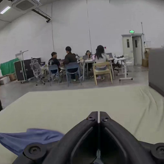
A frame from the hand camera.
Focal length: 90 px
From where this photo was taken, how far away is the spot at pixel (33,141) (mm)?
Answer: Approx. 501 millimeters.
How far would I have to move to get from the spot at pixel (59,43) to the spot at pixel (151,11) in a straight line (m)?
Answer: Approx. 7.178 meters.
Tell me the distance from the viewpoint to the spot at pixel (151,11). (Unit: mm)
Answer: Approx. 3916 millimeters.
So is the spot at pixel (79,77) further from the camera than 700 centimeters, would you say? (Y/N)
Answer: N.
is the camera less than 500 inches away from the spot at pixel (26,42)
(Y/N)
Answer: Y.
